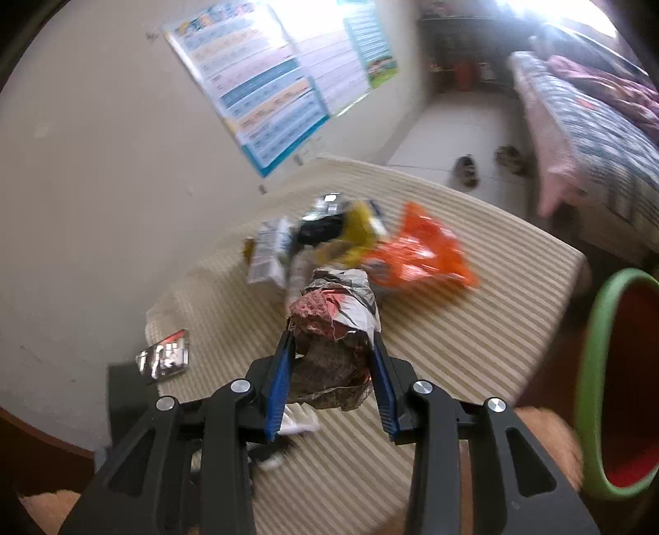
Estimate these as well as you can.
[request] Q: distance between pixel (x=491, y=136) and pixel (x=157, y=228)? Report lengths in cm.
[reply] 158.1 centimeters
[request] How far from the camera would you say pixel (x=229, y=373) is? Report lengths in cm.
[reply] 28.1 centimeters
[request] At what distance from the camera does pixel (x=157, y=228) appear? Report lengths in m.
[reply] 0.496 meters
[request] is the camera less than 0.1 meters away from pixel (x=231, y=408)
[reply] yes
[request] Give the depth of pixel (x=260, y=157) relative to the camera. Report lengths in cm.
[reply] 66.8 centimeters
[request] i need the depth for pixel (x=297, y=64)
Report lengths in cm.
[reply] 62.3 centimeters
